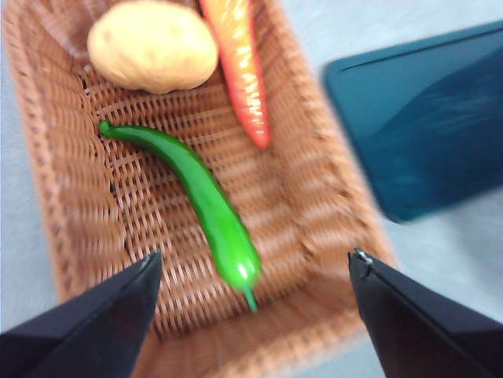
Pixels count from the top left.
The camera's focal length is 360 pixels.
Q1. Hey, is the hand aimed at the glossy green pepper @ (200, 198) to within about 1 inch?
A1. no

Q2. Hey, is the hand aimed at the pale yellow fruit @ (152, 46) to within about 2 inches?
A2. no

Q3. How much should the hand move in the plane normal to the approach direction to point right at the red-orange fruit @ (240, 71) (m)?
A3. 0.013 meters left and 0.061 meters up

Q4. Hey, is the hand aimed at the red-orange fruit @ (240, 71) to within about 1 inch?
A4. no

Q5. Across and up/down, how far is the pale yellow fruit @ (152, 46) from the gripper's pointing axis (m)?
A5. 0.072 meters left and 0.078 meters up

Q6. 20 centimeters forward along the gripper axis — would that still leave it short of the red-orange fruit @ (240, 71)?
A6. no

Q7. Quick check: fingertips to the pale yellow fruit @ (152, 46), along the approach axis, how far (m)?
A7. about 0.149 meters

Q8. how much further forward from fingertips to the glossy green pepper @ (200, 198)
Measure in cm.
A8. about 11.3 centimeters

